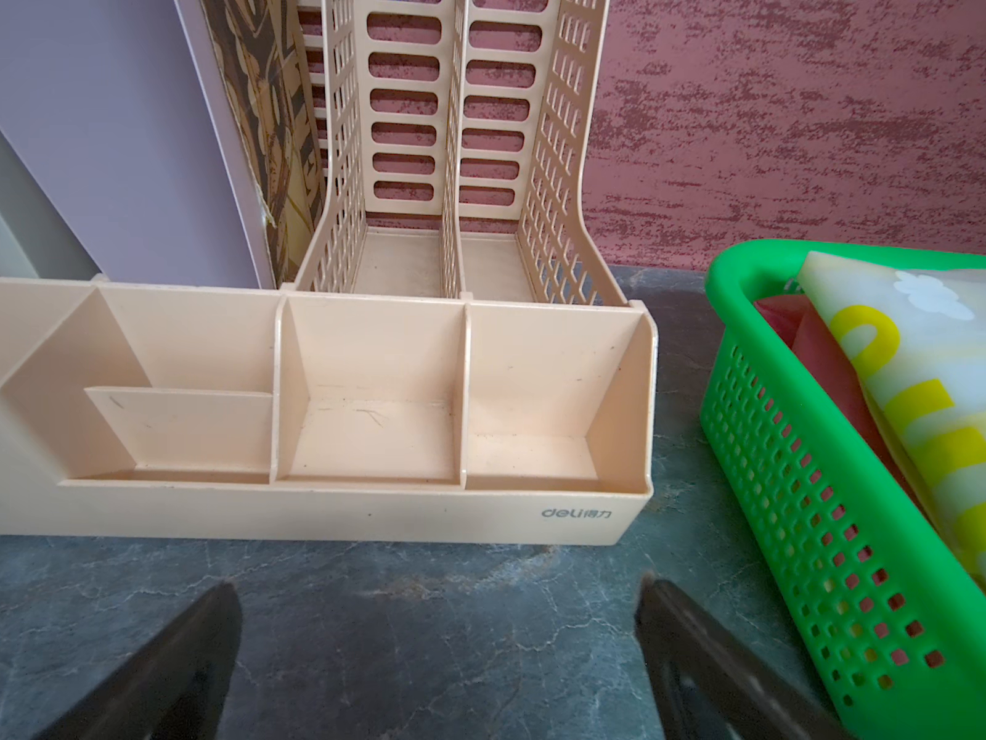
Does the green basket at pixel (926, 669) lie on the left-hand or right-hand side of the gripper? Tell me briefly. Right, no doubt.
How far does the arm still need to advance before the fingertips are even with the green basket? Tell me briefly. Close to 9 millimeters.
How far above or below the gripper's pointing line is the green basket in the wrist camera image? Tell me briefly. Around 42 millimeters down, I think.
